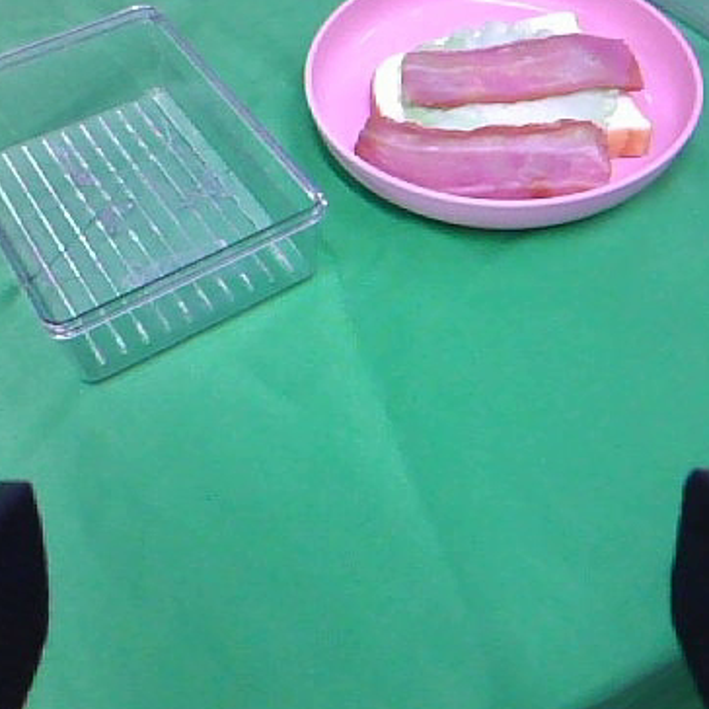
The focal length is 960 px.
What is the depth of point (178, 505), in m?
0.390
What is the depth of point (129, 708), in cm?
34.1
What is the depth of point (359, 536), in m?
0.380
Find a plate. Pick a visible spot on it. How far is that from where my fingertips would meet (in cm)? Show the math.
Where the fingertips would meet: pixel (355, 542), depth ≈ 12.1 cm
Plate: pixel (419, 2), depth ≈ 57.7 cm
Ahead = object depth - fingertip depth = 57.7 - 12.1 = 45.6 cm
Right of the fingertips ≈ 3.8 cm
Down from the fingertips ≈ -20.4 cm
Distance = √(ahead² + right² + down²) = √(45.6² + 3.8² + (-20.4)²) = 50.1 cm
